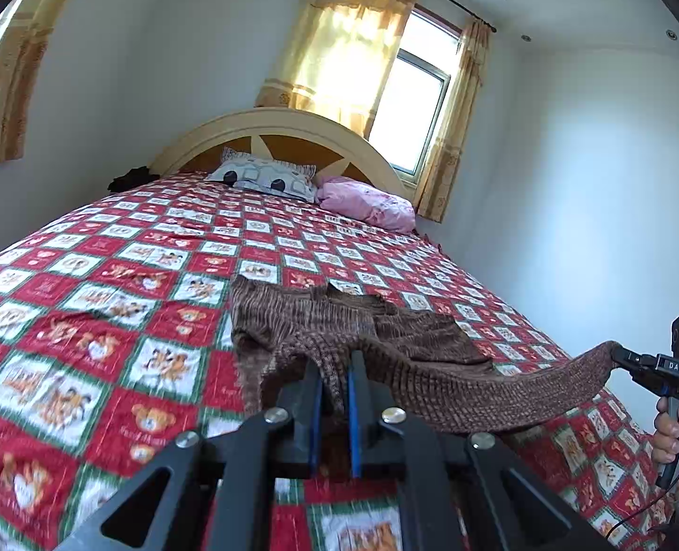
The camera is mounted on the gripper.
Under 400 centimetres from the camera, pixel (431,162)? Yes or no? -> yes
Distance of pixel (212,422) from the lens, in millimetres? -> 222 millimetres
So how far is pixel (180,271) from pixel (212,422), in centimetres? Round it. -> 31 centimetres
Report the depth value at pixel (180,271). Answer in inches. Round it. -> 18 inches
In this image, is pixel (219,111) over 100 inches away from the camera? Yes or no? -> no
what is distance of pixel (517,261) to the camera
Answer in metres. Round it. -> 1.87 metres
